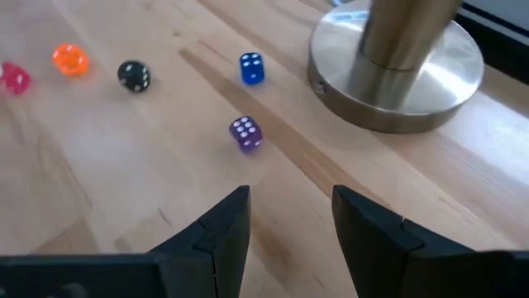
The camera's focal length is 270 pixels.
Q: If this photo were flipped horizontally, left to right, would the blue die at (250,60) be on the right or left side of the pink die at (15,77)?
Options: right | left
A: left
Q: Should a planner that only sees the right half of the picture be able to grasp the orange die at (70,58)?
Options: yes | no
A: no
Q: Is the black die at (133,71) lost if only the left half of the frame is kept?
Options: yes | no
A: no
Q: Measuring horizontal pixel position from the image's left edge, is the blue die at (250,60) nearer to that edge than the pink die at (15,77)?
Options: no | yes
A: no
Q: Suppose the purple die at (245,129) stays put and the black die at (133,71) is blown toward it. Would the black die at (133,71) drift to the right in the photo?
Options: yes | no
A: yes
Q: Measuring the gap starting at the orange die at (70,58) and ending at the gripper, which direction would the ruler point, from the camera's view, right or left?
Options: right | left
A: right
